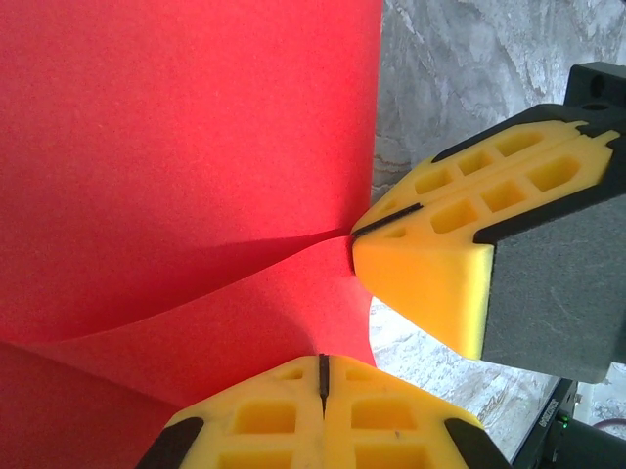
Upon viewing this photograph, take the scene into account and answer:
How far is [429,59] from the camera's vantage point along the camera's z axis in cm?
13.0

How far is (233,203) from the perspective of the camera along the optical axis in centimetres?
8.2

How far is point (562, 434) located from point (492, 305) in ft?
1.180

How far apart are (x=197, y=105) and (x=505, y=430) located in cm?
30.4

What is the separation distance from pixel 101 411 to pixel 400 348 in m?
0.105

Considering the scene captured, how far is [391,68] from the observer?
11.6 centimetres

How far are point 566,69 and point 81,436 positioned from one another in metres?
0.307

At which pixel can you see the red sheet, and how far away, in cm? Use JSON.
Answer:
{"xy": [186, 147], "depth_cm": 7.2}

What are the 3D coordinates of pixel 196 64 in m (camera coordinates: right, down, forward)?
(-0.023, -0.032, 0.071)

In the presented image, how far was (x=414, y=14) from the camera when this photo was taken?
0.120 meters

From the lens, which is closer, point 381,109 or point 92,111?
point 92,111

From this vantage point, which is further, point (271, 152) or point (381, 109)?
point (381, 109)

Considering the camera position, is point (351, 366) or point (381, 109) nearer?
point (351, 366)

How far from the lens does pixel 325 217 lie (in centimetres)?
10.3

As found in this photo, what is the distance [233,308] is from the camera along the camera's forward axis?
0.276 ft

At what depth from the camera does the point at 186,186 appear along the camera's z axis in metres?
0.074

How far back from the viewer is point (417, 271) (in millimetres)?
92

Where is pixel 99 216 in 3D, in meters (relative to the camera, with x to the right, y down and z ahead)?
(-0.037, -0.003, 0.064)
